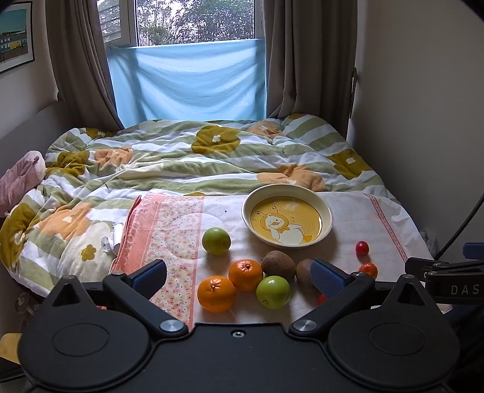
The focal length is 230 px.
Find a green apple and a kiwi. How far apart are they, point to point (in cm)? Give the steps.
Green apple: at (273, 292), depth ≈ 33.0 cm
Kiwi: at (276, 264), depth ≈ 37.9 cm
Offset across the image ≈ 3.7 cm
Depth offset = 37.9 − 33.0 = 4.9 cm
Distance = √(offset across the image² + depth offset²) = √(3.7² + 4.9²) = 6.1 cm
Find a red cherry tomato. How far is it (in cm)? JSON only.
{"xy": [362, 247], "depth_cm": 41.6}
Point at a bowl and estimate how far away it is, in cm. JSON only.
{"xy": [257, 195], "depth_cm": 54.0}
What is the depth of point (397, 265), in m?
0.396
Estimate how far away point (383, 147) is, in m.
1.110
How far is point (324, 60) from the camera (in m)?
1.173
